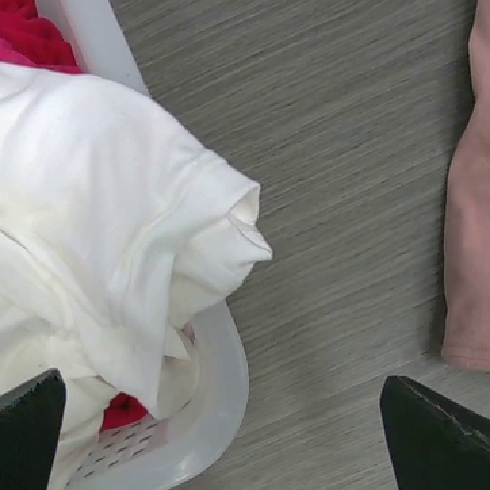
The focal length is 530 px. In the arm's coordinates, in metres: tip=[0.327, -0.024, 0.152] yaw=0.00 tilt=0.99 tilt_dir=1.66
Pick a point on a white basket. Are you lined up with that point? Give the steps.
White basket: pixel (137, 462)
Going straight down, the gripper lands at: (241, 383)
Gap right in the image ≈ -0.038 m
Gap up in the image ≈ -0.028 m
Image right, in the arm's axes = (cos(yaw), sin(yaw)) = (cos(0.00), sin(0.00)) = (1.000, 0.000)
Image up, in the arm's axes = (-sin(yaw), cos(yaw)) = (0.000, 1.000)
Move = gap right × image right + gap up × image up = -0.038 × (1.000, 0.000) + (-0.028) × (0.000, 1.000) = (-0.038, -0.028) m
Goal = tip + move = (0.327, -0.024) + (-0.038, -0.028) = (0.289, -0.052) m
Distance to move = √((-0.038)² + (-0.028)²) = 0.047 m
Lined up (within 0.02 m)? 0.047 ≥ 0.02, so no
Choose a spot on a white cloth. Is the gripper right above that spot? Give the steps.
White cloth: pixel (14, 222)
Going straight down, the gripper lands at: (241, 383)
Gap right in the image ≈ -0.079 m
Gap up in the image ≈ 0.056 m
Image right, in the arm's axes = (cos(yaw), sin(yaw)) = (cos(0.00), sin(0.00)) = (1.000, 0.000)
Image up, in the arm's axes = (-sin(yaw), cos(yaw)) = (0.000, 1.000)
Move = gap right × image right + gap up × image up = -0.079 × (1.000, 0.000) + 0.056 × (0.000, 1.000) = (-0.079, 0.056) m
Goal = tip + move = (0.327, -0.024) + (-0.079, 0.056) = (0.248, 0.032) m
Distance to move = √((-0.079)² + 0.056²) = 0.097 m
Lined up (within 0.02 m)? 0.097 ≥ 0.02, so no
